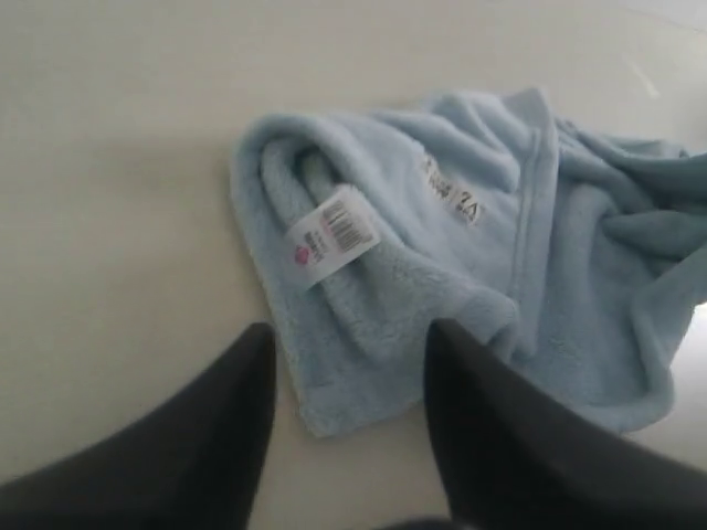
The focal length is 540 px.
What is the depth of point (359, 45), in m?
0.376
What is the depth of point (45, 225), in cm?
20.2
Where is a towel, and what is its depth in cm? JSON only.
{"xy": [538, 231], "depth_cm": 35.6}
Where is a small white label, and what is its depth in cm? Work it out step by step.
Pixel: (457, 195)
Edges: (423, 167), (478, 213)
Size in the image = sqrt((478 - 423)**2 + (213 - 167)**2) = 72 px
True size ~ 4.4 cm
Depth = focal length * true size / size in the image = 540 * 4.4 / 72 = 33.0 cm
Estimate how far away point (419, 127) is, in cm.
34.6
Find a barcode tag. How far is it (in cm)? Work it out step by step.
Pixel: (337, 232)
Edges: (292, 260), (369, 208)
Size in the image = sqrt((369 - 292)**2 + (260 - 208)**2) = 93 px
True size ~ 4.5 cm
Depth = focal length * true size / size in the image = 540 * 4.5 / 93 = 26.1 cm
